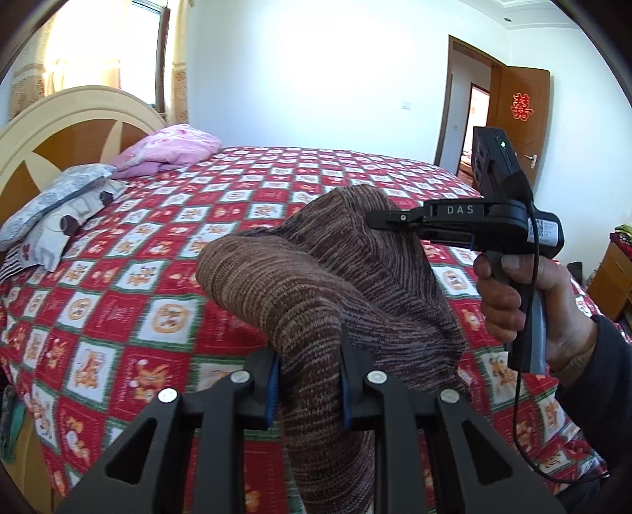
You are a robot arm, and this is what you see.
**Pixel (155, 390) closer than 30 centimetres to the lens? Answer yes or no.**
Yes.

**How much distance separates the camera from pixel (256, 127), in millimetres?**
1929 millimetres.

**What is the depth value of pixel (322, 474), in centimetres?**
7.3 centimetres.

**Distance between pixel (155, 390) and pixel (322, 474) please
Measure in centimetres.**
20.4 centimetres.

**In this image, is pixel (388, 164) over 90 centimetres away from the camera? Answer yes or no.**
Yes.

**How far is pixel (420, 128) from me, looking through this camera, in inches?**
77.1 inches.

